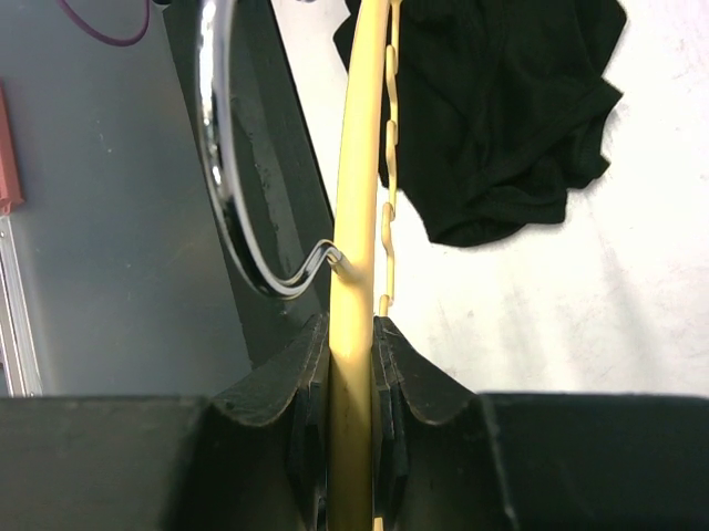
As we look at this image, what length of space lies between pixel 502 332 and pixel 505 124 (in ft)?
0.520

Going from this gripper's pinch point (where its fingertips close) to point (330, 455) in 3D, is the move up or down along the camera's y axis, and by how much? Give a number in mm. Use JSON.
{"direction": "down", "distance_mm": 27}

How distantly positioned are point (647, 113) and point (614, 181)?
0.051m

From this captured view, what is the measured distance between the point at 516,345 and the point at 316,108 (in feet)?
0.917

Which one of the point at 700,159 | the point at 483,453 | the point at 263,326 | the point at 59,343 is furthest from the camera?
the point at 59,343

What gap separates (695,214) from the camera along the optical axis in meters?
0.292

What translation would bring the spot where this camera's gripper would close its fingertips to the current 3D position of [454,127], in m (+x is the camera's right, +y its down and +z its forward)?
(0.078, -0.119, 0.170)

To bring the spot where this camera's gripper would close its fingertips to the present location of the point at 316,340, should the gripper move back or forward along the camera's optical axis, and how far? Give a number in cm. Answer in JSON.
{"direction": "back", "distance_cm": 3.4}

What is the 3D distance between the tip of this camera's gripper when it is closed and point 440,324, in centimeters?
23.3

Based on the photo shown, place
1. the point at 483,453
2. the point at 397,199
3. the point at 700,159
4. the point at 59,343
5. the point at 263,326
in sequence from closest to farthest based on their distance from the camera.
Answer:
the point at 483,453, the point at 700,159, the point at 397,199, the point at 263,326, the point at 59,343

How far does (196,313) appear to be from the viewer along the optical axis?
0.483m

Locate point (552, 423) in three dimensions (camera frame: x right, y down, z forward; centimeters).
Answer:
(1.5, 1.2, 3.2)

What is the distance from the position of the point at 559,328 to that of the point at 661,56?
0.203m

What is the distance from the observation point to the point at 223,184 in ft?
0.201

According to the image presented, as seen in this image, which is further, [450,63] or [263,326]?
[263,326]

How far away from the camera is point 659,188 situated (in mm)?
301

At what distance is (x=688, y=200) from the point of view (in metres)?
0.294

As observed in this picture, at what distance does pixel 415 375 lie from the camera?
0.298ft

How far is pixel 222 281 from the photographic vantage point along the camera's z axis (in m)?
0.467

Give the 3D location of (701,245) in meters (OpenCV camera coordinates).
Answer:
(0.236, -0.013, 0.291)

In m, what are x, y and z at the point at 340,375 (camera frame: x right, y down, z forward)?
(-0.003, 0.027, 0.106)

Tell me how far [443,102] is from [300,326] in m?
0.239

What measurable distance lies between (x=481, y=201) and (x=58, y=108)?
59.5cm

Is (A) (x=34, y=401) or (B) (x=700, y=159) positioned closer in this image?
(A) (x=34, y=401)

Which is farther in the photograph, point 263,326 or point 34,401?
point 263,326

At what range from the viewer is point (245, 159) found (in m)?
0.454

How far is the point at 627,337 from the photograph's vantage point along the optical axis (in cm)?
30.9
